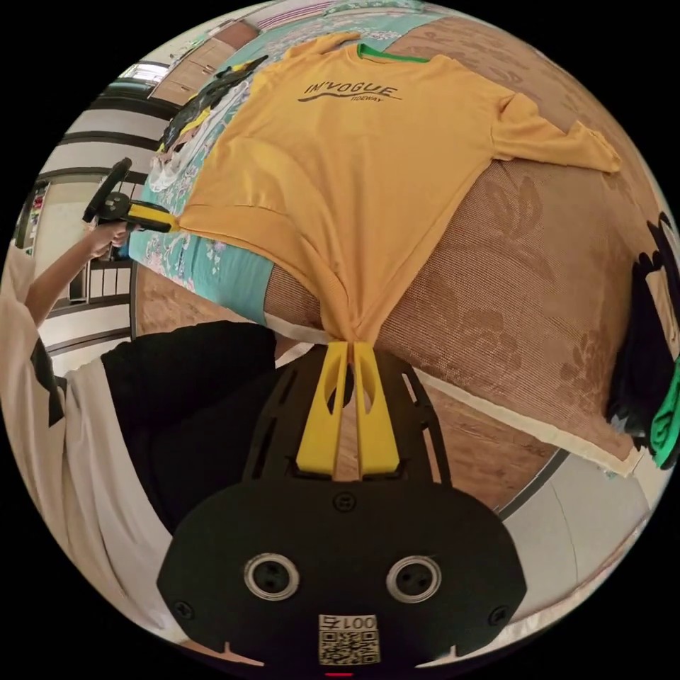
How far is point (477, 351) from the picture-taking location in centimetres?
19.3

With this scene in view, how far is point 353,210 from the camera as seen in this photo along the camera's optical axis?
192 millimetres

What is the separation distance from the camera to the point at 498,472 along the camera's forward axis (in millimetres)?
718

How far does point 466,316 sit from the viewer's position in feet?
0.633

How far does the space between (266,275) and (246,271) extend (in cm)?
4.9

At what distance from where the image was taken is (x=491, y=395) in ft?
0.642

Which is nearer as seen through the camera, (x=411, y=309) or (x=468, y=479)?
(x=411, y=309)

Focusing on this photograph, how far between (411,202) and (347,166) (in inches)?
3.79

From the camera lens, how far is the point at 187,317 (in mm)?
1180

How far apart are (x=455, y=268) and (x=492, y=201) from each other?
10.9 cm

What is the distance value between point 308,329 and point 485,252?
9.14 inches

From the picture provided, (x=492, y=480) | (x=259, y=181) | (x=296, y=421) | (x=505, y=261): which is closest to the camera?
(x=296, y=421)

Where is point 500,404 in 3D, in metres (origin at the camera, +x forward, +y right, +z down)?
(0.194, 0.196, 0.071)

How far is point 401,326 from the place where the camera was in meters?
0.217

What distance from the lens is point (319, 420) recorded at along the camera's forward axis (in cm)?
7.5

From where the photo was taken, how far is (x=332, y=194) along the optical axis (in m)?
0.197

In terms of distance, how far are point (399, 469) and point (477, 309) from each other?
0.200 meters

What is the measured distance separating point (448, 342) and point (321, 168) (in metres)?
0.269

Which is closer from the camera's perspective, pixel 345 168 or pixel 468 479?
pixel 345 168

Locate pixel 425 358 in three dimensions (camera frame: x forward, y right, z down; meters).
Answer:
(0.214, 0.095, 0.014)

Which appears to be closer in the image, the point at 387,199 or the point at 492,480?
the point at 387,199

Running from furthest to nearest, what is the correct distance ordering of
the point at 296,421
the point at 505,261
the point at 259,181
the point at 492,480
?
the point at 492,480
the point at 259,181
the point at 505,261
the point at 296,421

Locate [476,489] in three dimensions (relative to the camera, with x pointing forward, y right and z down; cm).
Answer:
(76.1, 73.1, 77.2)
